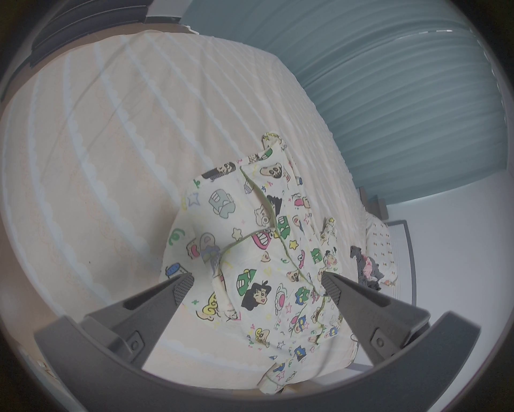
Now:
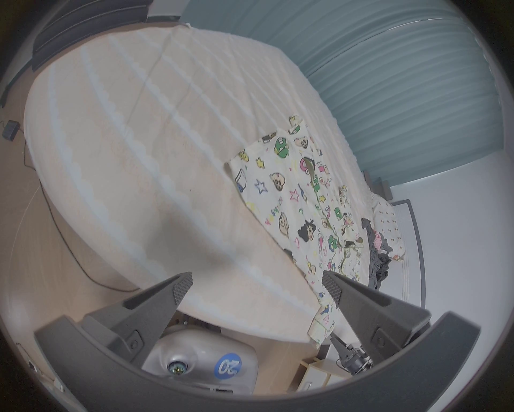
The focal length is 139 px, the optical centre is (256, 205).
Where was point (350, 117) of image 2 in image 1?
[348, 132]
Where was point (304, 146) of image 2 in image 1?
[276, 176]
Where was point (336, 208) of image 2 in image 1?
[315, 249]
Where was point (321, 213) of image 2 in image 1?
[289, 265]
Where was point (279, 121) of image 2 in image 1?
[244, 143]
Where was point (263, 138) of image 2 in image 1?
[204, 176]
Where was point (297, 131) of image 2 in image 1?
[268, 157]
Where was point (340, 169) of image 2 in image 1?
[328, 194]
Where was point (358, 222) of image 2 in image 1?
[345, 254]
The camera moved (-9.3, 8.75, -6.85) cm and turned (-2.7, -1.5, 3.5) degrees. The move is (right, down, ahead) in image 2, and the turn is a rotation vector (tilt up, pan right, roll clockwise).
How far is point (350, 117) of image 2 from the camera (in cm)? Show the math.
Match in image 1: (348, 132)
Lens distortion: too large to triangulate
Depth ≈ 110.8 cm
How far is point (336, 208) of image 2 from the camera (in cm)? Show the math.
Match in image 1: (315, 249)
Lens distortion: too large to triangulate
Depth ≈ 43.0 cm
